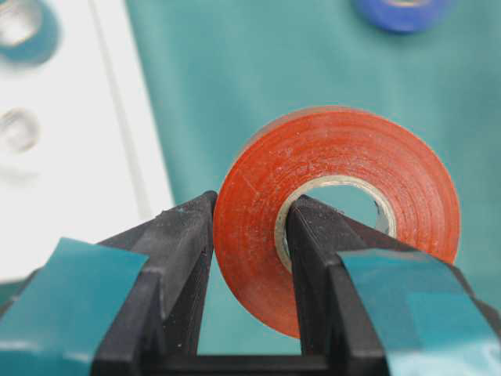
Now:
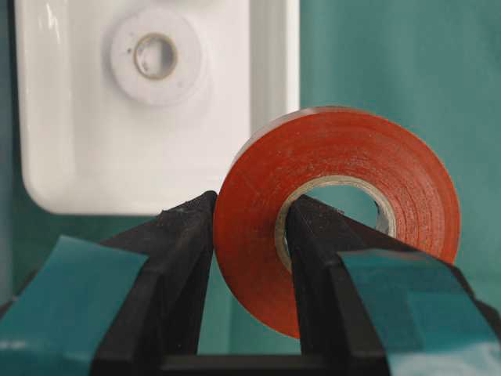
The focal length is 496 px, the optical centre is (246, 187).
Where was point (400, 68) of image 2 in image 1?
[244, 97]
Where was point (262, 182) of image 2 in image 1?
moved
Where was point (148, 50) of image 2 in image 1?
[11, 126]
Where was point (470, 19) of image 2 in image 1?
[296, 41]
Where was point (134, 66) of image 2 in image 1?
[0, 143]
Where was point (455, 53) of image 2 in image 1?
[289, 74]
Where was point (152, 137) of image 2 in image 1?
[34, 204]
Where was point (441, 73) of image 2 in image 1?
[282, 94]
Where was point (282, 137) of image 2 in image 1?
moved
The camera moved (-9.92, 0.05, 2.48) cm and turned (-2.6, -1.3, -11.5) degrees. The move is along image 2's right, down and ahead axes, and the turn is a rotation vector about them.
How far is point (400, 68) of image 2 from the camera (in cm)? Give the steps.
In image 1: (244, 97)
Lens distortion: small
Without the rotation = (244, 97) rotated by (2.6, 1.3, 11.5) degrees = (276, 76)
Disparity in x = 276 − 400 = -124 px
Pixels from centre = 276 − 246 = 30 px
Depth = (focal length × move right − pixels from centre × move ahead) ÷ disparity = (496 × (-9.92) − 30 × 2.48) ÷ (-124) = (-4920.32 − 74.4) ÷ (-124) = -4994.72 ÷ (-124) = 40.3 cm
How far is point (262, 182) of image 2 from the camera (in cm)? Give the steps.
In image 1: it moved, so can't triangulate
Estimated depth ≈ 14.3 cm
